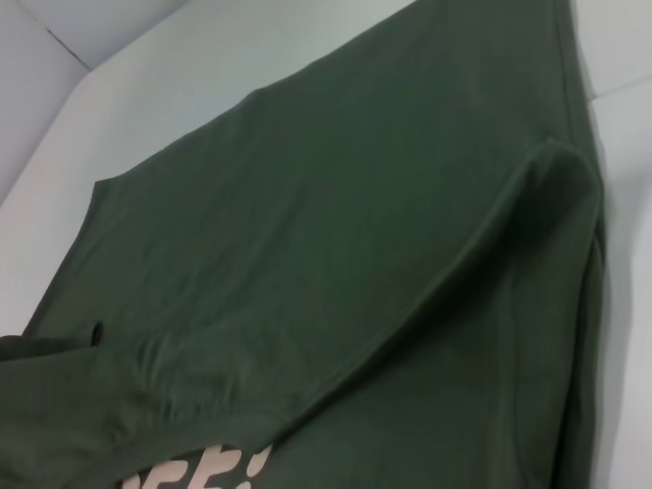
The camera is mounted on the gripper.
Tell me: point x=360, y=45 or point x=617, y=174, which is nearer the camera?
Point x=617, y=174.

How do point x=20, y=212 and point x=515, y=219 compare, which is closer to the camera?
Point x=515, y=219.

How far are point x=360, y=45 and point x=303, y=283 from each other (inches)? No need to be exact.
~10 in.

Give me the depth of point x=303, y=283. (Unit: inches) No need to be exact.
~15 in.

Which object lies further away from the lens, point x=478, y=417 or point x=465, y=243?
Point x=465, y=243.

